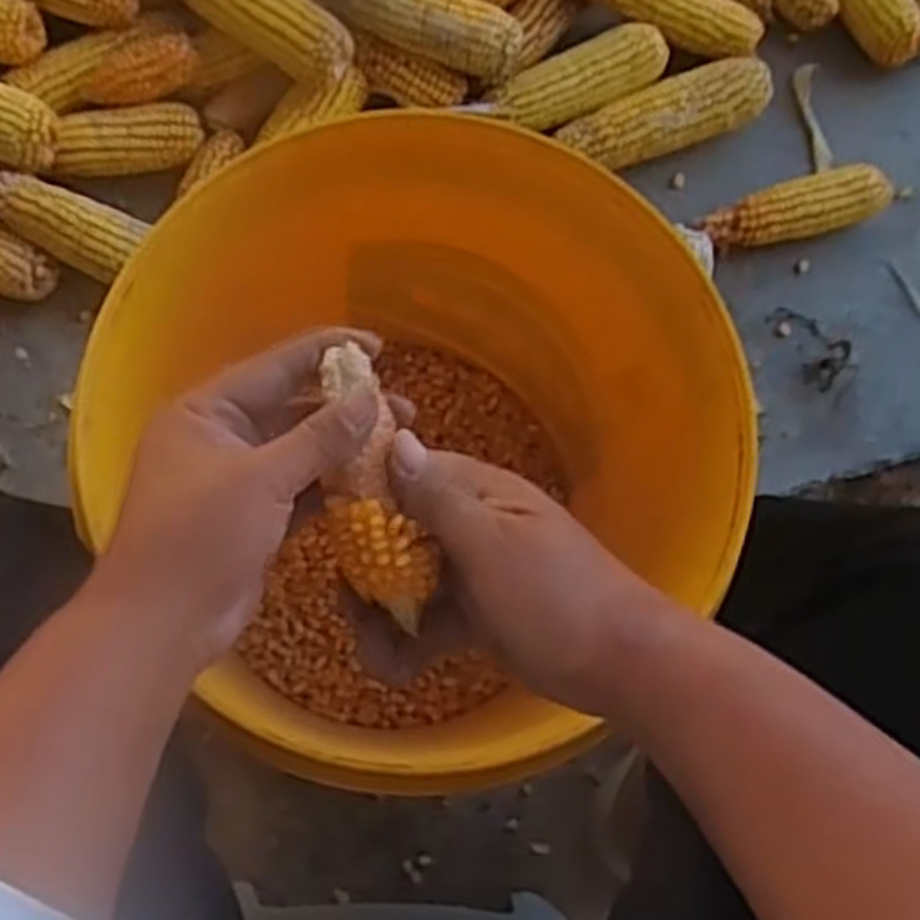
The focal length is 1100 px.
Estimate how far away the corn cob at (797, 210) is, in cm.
87.1
